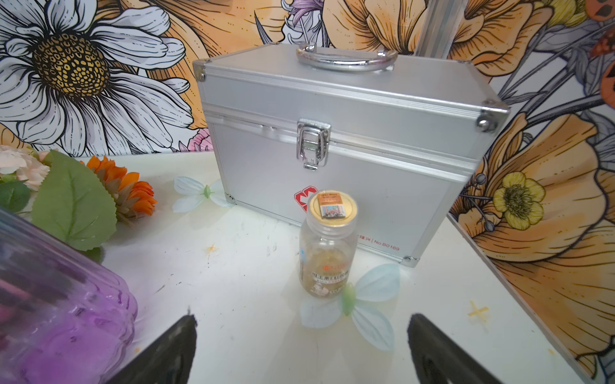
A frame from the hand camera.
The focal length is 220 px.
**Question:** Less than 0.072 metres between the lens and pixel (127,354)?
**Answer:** no

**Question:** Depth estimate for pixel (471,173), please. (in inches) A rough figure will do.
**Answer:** 6 inches

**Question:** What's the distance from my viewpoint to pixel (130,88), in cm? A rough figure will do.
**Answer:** 36 centimetres

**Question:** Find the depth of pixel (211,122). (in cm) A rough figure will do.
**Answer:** 23 centimetres

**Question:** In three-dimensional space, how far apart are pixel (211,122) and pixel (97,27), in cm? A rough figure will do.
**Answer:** 26 centimetres

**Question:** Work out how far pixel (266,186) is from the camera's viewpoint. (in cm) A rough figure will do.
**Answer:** 25 centimetres

